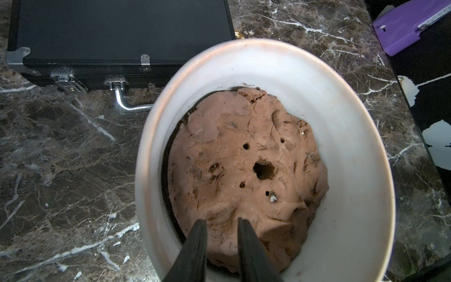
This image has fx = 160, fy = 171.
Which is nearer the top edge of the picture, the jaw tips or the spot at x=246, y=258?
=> the jaw tips
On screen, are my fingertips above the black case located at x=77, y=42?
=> no
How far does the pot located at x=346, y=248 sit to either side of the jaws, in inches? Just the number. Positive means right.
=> 4.1
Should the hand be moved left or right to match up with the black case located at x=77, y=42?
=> left
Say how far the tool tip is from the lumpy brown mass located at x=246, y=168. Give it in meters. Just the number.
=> 0.072
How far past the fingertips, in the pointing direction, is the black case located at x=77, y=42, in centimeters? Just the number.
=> 17.3
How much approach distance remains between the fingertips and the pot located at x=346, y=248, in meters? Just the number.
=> 0.016
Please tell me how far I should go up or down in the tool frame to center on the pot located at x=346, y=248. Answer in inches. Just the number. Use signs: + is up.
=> -1.9
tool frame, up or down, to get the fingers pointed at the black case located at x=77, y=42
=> up
